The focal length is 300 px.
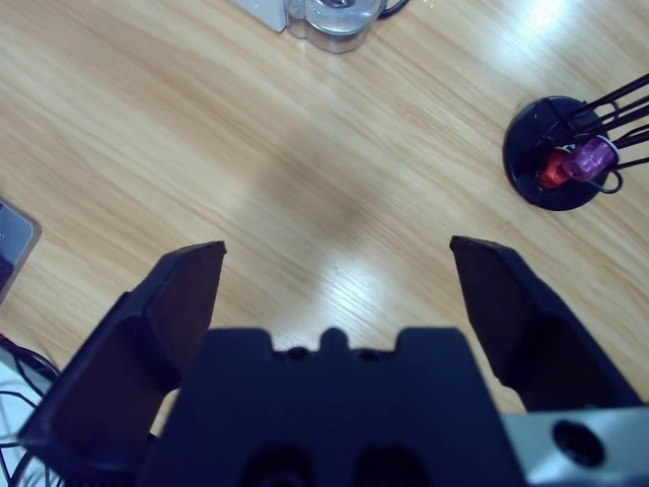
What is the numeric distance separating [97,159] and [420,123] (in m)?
0.30

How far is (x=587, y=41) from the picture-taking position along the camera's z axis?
29.4 centimetres

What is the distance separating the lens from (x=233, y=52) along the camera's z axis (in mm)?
277

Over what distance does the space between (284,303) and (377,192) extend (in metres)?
0.14

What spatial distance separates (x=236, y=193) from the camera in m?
0.28

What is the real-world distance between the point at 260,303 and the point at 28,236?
217mm

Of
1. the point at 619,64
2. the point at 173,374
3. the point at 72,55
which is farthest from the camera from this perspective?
the point at 619,64

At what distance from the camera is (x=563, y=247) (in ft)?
1.00

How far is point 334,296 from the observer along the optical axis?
29.3 centimetres

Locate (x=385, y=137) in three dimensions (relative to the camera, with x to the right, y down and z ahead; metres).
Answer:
(0.050, -0.115, 0.289)

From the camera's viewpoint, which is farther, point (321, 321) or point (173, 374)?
point (321, 321)

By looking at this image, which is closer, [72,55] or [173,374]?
[173,374]

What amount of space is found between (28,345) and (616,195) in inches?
23.69

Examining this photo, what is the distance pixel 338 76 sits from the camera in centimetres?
28.3

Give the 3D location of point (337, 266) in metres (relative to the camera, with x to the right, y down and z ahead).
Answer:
(0.004, 0.008, 0.292)

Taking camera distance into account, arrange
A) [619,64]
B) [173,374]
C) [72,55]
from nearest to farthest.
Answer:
[173,374]
[72,55]
[619,64]

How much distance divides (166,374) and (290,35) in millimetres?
311

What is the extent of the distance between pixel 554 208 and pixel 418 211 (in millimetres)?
133

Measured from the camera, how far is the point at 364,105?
28.6cm

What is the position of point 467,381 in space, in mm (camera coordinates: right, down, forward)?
(21, 19, 47)

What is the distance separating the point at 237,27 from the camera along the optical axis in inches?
10.85

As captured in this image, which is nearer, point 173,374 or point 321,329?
point 173,374

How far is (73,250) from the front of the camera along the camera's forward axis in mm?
278
